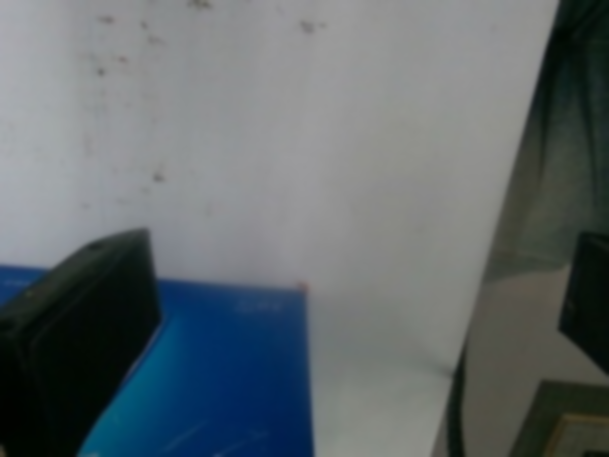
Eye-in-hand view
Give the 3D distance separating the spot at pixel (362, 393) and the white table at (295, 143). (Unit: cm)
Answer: 22.6 centimeters
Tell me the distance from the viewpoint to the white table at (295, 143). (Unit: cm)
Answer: 28.9 centimeters
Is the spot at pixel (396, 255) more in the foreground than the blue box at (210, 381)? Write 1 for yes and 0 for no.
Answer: 0
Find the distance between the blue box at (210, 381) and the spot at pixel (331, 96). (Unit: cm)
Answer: 19.4 centimeters
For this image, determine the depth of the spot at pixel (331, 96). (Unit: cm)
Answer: 27.9 centimeters
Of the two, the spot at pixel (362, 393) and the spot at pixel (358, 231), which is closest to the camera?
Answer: the spot at pixel (358, 231)
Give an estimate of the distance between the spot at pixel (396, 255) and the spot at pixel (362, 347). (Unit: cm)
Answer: 8.7 centimeters
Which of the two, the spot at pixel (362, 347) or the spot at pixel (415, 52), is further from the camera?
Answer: the spot at pixel (362, 347)
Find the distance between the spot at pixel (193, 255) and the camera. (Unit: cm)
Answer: 31.6 centimeters
